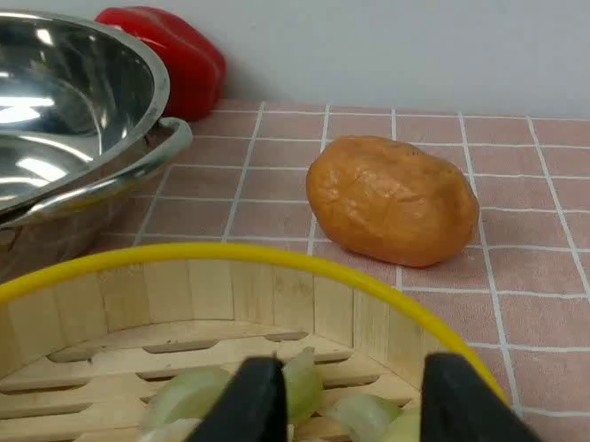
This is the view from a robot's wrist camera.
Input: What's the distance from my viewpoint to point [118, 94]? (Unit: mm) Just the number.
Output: 472
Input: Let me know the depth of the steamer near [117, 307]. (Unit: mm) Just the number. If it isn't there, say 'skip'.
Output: 340
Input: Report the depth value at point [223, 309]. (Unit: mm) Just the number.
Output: 347
